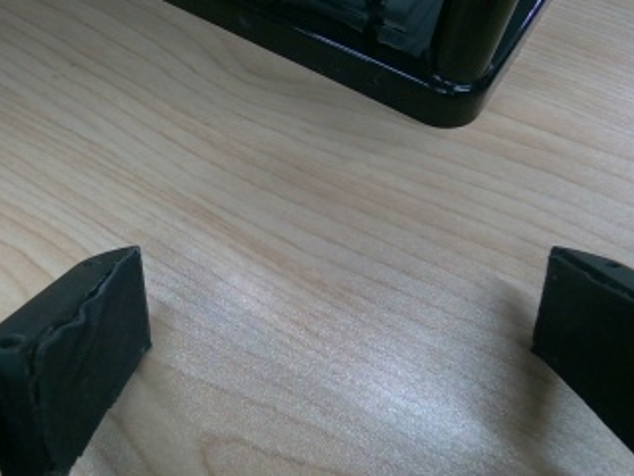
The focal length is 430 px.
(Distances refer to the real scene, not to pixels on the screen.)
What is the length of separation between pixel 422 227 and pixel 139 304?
7.0 cm

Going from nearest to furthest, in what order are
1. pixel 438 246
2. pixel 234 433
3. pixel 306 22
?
pixel 234 433
pixel 438 246
pixel 306 22

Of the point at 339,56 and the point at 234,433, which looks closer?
the point at 234,433

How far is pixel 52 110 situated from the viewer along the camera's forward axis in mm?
128

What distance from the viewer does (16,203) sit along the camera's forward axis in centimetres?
11.2

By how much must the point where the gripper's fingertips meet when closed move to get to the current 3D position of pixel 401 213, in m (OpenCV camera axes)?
(0.016, -0.013, 0.001)

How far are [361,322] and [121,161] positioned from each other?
0.079 metres

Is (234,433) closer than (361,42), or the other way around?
(234,433)

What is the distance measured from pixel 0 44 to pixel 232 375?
138mm

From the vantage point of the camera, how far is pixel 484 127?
127mm

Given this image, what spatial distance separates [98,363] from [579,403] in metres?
0.095

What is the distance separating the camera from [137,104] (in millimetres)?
129

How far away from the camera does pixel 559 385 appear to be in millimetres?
94

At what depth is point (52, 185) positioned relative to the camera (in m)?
0.115

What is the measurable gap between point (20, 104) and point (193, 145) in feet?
0.190

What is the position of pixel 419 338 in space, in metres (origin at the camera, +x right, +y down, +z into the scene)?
(0.023, 0.023, 0.098)

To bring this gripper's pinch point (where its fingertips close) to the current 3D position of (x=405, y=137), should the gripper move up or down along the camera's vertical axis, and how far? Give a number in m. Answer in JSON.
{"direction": "up", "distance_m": 0.035}

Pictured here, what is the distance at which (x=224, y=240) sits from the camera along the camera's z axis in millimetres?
108

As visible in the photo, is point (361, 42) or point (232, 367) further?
point (361, 42)

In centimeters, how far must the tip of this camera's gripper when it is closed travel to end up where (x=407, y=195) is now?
2.6

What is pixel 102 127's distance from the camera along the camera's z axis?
125mm

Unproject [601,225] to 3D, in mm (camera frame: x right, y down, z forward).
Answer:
(74, -3, 113)

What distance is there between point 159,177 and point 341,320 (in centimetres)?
6.3

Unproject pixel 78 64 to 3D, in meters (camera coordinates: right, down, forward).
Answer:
(-0.078, -0.056, 0.137)

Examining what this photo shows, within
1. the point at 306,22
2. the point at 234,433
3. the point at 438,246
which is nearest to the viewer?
the point at 234,433

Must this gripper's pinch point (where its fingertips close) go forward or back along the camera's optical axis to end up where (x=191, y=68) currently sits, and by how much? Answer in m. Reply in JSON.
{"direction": "forward", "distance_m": 0.024}

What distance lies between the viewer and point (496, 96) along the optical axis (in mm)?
134
